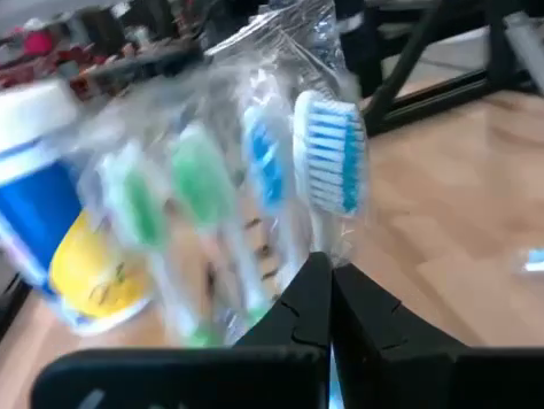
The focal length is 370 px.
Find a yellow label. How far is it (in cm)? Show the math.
Position in the image: (98, 277)
Endpoints: (60, 244), (130, 305)
Size in the image = √((130 − 60)² + (305 − 244)²) = 93 px
True size ≈ 8.2 cm
Depth = focal length × true size / size in the image = 370 × 8.2 / 93 = 32.6 cm
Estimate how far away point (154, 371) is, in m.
0.04
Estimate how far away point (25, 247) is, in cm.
29.4
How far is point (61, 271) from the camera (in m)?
0.30
